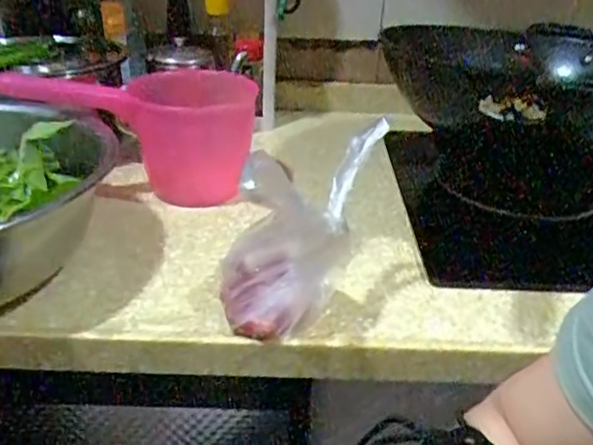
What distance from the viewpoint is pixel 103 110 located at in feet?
1.963

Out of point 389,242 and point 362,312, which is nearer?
point 362,312

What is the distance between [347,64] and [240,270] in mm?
575

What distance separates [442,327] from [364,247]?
0.133m

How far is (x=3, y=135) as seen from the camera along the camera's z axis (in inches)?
23.07

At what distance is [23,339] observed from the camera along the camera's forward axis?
45.3 cm

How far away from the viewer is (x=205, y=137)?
718 mm

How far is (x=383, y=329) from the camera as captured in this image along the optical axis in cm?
48.4

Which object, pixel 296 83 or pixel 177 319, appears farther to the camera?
pixel 296 83

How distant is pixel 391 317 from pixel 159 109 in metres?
0.326

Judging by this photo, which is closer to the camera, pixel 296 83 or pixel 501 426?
pixel 501 426

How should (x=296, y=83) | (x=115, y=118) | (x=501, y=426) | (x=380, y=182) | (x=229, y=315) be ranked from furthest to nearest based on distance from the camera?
1. (x=296, y=83)
2. (x=380, y=182)
3. (x=115, y=118)
4. (x=229, y=315)
5. (x=501, y=426)

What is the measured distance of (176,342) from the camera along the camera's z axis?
459 millimetres

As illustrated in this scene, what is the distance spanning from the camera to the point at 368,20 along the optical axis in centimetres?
91.5

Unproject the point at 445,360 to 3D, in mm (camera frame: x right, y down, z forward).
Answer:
(120, 111, 463)

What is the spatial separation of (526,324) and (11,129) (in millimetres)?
521

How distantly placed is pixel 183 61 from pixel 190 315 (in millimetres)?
319

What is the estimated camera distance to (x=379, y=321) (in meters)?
0.494

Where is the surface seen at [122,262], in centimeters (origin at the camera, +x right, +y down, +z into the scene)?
(-16.8, 3.8, 55.7)

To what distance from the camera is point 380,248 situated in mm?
593

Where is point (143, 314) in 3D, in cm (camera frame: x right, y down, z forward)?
(-13.0, 7.8, 48.9)

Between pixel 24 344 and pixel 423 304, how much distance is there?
33.4 cm

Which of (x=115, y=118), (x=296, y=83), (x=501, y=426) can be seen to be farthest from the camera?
(x=296, y=83)
